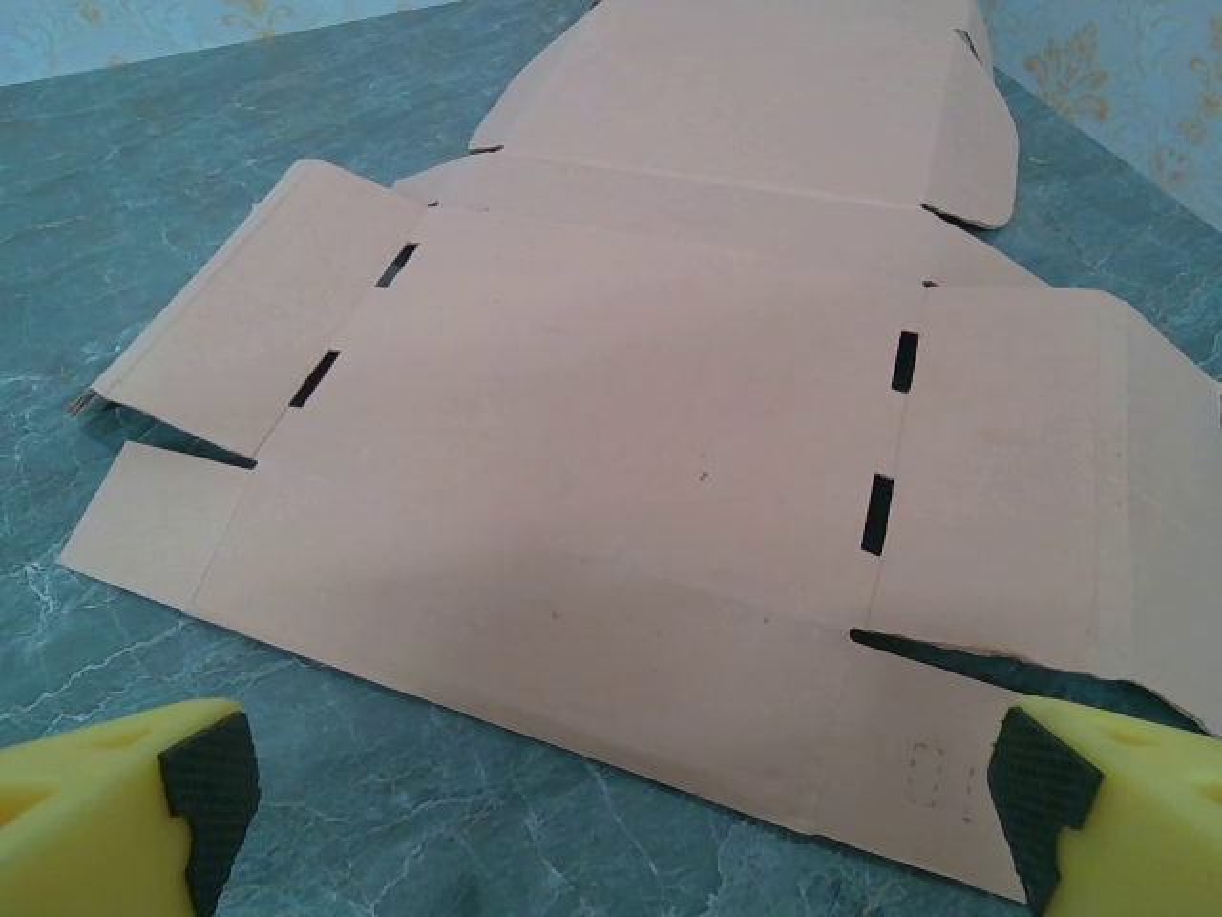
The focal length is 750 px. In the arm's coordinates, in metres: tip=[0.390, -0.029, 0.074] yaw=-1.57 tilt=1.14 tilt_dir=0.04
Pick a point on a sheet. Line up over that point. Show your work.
Sheet: pixel (631, 440)
Where the gripper would land: (647, 839)
Gap right in the image ≈ -0.002 m
Gap up in the image ≈ 0.083 m
Image right, in the arm's axes = (cos(yaw), sin(yaw)) = (cos(-1.57), sin(-1.57)) = (0.001, -1.000)
Image up, in the arm's axes = (-sin(yaw), cos(yaw)) = (1.000, 0.001)
Move = gap right × image right + gap up × image up = -0.002 × (0.001, -1.000) + 0.083 × (1.000, 0.001) = (0.083, 0.002) m
Goal = tip + move = (0.390, -0.029) + (0.083, 0.002) = (0.473, -0.027) m
Distance to move = √(0.083² + 0.002²) = 0.083 m
Already lined up (within 0.02 m)? 0.083 ≥ 0.02, so no
